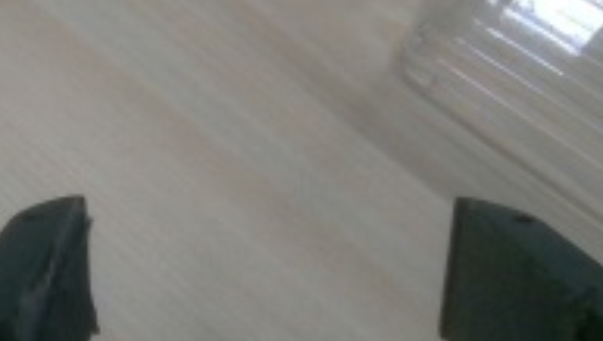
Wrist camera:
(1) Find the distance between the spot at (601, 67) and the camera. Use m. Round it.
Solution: I'd say 0.21 meters.
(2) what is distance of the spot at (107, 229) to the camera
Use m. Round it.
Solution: Roughly 0.16 meters.
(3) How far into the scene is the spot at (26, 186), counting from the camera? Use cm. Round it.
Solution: The spot at (26, 186) sits about 16 centimeters away.
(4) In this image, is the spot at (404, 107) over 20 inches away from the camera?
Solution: no
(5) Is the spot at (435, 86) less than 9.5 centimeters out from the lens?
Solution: no
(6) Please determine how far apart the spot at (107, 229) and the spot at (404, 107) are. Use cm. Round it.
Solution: I get 9 centimeters.
